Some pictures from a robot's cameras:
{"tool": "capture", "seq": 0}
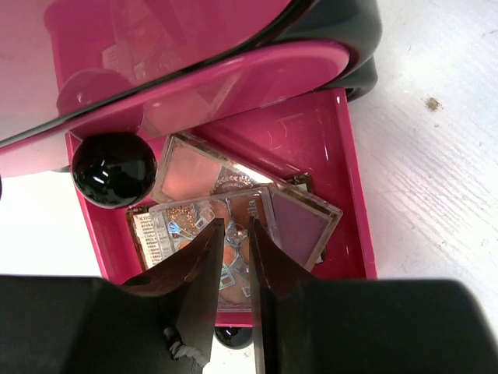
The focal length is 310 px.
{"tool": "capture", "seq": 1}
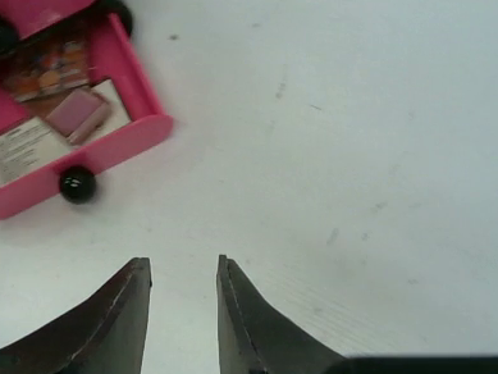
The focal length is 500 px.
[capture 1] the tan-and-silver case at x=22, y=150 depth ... 401 millimetres
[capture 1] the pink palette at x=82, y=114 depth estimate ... 396 millimetres
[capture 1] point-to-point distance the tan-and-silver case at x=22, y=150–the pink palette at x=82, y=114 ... 60 millimetres
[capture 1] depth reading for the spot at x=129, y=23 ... 434 millimetres
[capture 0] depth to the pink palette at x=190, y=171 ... 177 millimetres
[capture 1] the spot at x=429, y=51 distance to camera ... 433 millimetres
